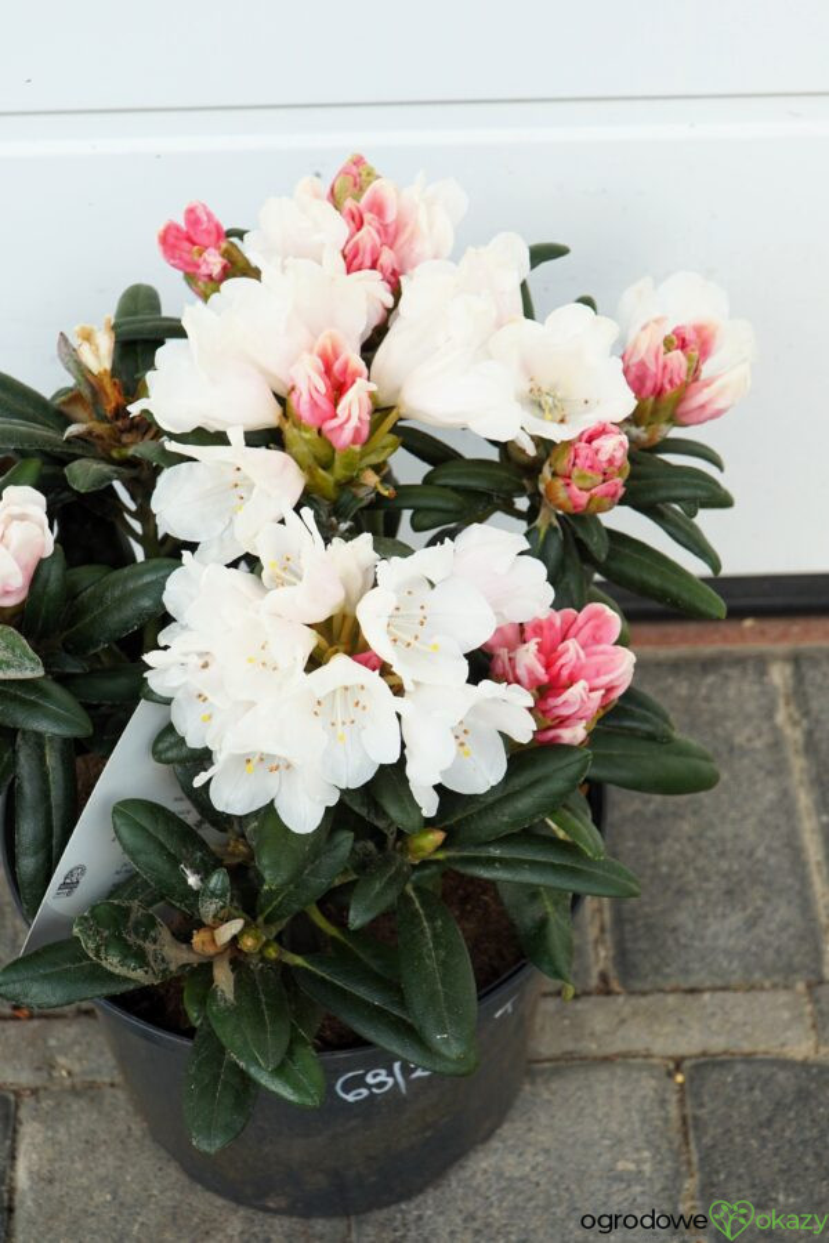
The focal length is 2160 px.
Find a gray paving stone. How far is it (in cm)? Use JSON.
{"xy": [673, 1025], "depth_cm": 127.8}
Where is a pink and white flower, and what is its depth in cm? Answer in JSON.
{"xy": [683, 352], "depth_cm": 98.2}
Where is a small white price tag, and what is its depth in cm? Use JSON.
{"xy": [94, 827], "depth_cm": 95.2}
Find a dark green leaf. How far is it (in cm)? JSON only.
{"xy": [540, 866], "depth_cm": 96.2}
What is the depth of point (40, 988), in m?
0.95
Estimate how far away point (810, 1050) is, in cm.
126.5
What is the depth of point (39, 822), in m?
0.98
